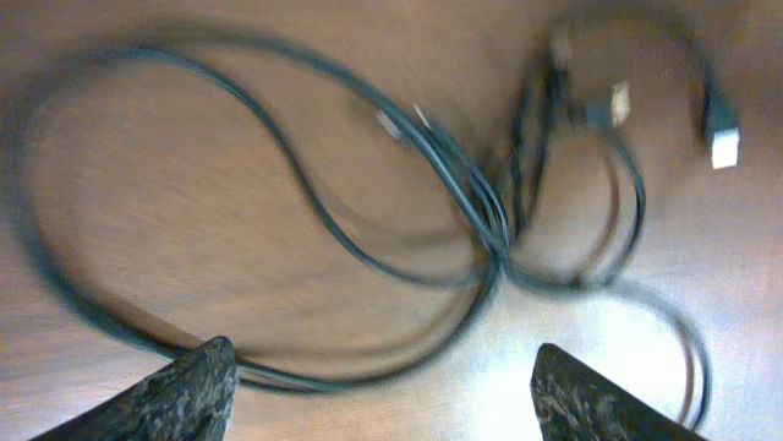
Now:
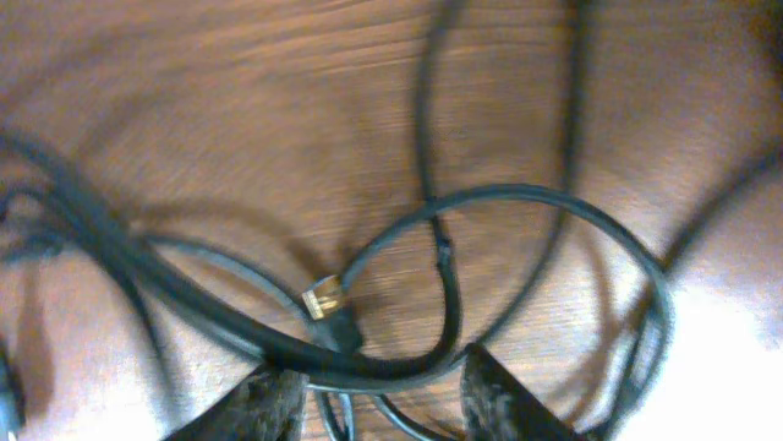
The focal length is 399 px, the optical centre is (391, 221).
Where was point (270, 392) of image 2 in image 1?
on the gripper
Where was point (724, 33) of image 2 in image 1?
[708, 46]
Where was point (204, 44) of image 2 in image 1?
[450, 28]
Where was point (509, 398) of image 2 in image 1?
on the gripper
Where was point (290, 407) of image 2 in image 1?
on the gripper
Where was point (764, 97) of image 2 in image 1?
[725, 81]
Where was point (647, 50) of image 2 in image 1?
[674, 52]
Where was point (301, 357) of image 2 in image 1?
on the gripper
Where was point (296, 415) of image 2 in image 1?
on the gripper
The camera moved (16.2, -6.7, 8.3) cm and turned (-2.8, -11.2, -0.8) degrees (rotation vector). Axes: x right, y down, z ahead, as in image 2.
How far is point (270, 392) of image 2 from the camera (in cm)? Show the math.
Same point in image 1: it moves with the camera, so can't triangulate
Estimated depth ≈ 6.7 cm
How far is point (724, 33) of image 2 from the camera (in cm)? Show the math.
Same point in image 1: (708, 46)
Lens distortion: small
With the camera's turn undone = (708, 46) rotated by (2.8, 11.2, 0.8) degrees = (876, -12)
Disparity in x = 876 − 724 = 152 px
Pixels from centre = 876 − 391 = 485 px
Depth = (focal length × move right − pixels from centre × move ahead) / disparity = (399 × 16.2 − 485 × 8.3) / 152 = (6463.8 − 4025.5) / 152 = 2438.3 / 152 = 16.0 cm
